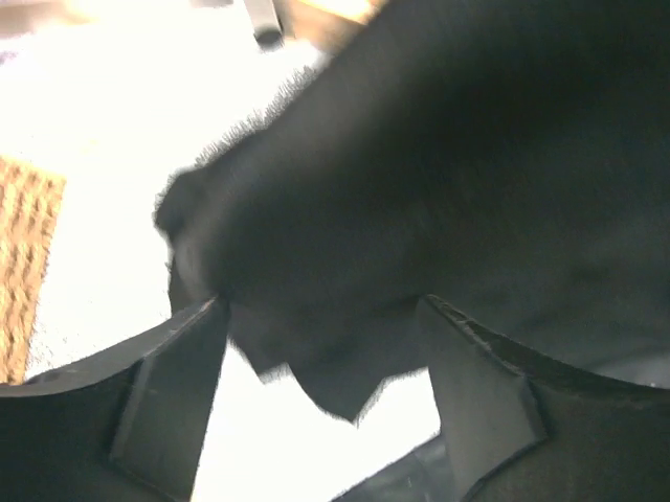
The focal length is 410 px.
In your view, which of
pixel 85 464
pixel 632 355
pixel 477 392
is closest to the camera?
pixel 85 464

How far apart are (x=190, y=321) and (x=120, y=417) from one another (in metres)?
0.041

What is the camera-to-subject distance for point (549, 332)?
0.952 ft

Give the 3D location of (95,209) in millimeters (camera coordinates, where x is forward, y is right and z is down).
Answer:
(320, -182, -36)

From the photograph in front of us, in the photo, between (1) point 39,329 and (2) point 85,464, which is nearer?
(2) point 85,464

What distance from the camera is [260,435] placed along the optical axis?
31.4cm

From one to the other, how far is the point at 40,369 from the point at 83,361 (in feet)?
0.962

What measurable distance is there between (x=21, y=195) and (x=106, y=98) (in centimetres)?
10.1

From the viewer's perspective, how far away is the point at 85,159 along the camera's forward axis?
1.056 ft

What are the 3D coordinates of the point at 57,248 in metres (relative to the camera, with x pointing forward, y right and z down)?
(0.319, -0.212, -0.005)

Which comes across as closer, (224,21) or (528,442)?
(528,442)

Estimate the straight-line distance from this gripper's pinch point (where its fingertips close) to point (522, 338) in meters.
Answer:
0.202

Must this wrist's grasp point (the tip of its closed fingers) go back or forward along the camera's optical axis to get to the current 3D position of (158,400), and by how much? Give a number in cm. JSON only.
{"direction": "back", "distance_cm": 6.0}

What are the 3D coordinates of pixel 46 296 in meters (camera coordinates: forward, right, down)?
(0.317, -0.219, 0.033)

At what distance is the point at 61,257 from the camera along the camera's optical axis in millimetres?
318

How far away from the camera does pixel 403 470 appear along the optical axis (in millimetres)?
315

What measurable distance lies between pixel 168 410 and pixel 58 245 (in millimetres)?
286

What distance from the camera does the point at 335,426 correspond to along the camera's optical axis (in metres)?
0.315

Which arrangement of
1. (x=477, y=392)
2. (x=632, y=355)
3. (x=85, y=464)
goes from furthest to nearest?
(x=632, y=355)
(x=477, y=392)
(x=85, y=464)

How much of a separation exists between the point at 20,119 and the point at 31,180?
76 millimetres

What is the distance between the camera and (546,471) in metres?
0.067

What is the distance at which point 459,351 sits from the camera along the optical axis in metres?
0.108

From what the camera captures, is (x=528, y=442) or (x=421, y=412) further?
(x=421, y=412)

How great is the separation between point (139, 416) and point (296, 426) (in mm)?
255

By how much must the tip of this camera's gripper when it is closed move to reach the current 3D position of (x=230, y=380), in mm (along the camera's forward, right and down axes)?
(166, -73, 79)

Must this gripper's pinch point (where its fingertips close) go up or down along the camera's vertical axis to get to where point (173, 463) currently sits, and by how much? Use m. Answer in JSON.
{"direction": "down", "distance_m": 0.032}

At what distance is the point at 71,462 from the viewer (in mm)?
62
